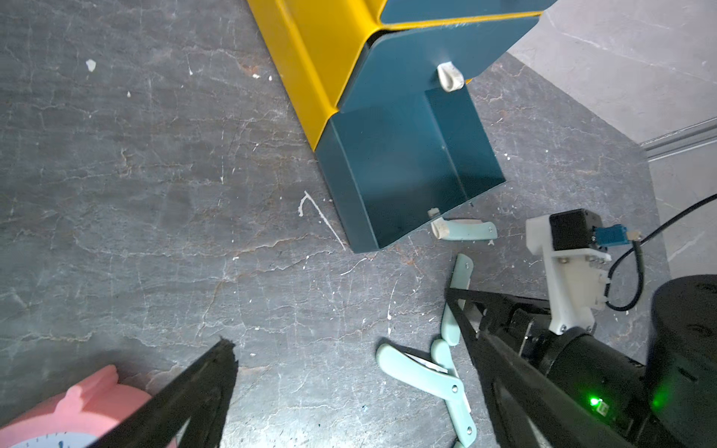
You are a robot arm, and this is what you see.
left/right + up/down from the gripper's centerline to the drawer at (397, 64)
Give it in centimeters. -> The offset is 2.6 cm right and 9.6 cm up.
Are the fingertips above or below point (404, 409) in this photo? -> In the photo, the fingertips are above point (404, 409).
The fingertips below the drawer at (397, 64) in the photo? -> Yes.
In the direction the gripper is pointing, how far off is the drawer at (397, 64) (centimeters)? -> About 13.2 cm along the axis.
